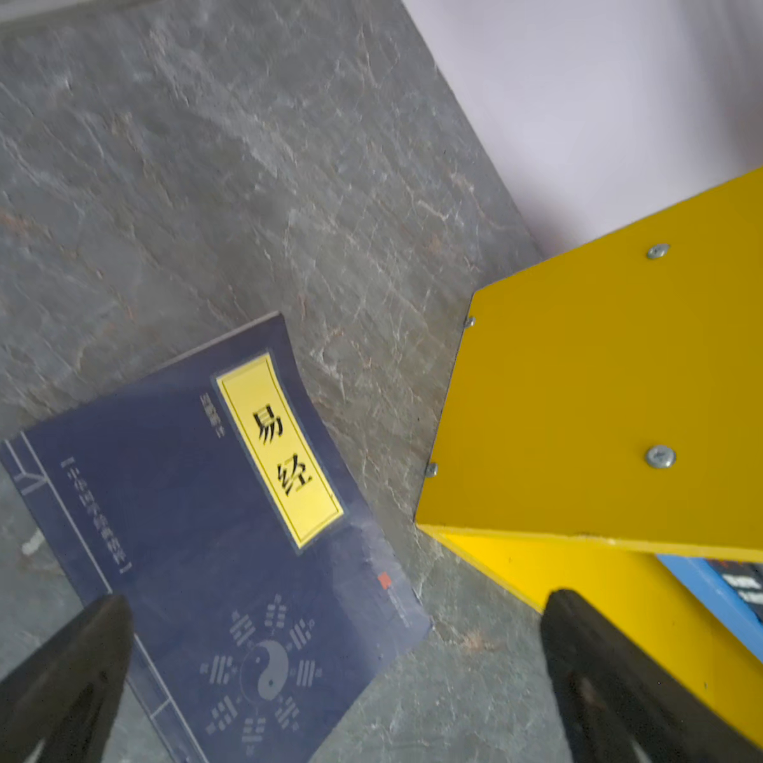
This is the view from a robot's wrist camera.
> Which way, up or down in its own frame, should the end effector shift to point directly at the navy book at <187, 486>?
It's down in the gripper's frame.
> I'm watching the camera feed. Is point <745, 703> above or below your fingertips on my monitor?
In the image, point <745, 703> is below the fingertips.
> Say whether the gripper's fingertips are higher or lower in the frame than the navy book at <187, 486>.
The gripper's fingertips are lower in the frame.
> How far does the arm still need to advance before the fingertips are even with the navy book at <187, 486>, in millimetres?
I'd say 95 millimetres.
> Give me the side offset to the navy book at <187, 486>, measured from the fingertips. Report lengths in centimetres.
From here, 6.3 centimetres left.
